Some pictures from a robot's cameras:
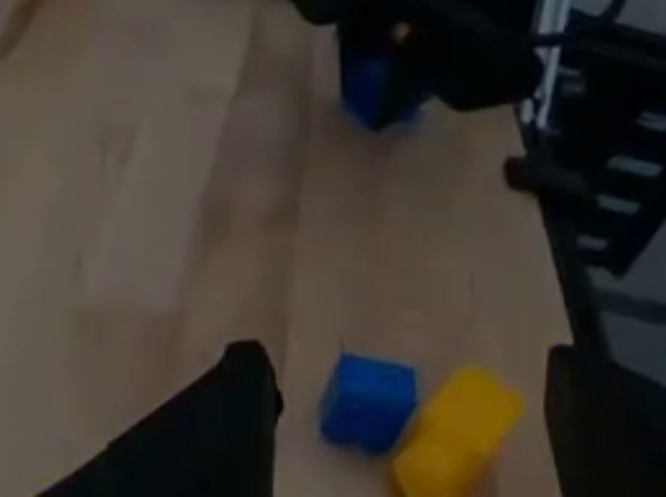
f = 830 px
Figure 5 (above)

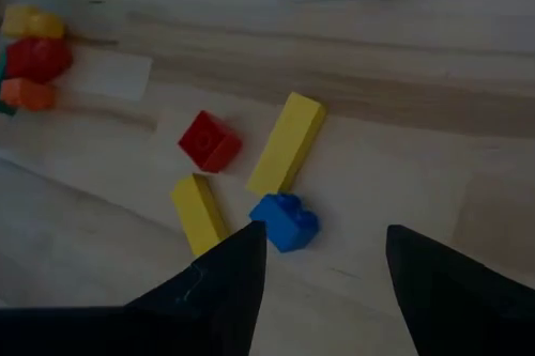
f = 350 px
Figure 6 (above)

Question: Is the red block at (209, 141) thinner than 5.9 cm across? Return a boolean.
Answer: True

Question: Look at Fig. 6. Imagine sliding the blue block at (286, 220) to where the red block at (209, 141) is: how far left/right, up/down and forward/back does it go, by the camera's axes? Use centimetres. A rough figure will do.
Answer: 6 cm to the left / 5 cm up / 4 cm forward.

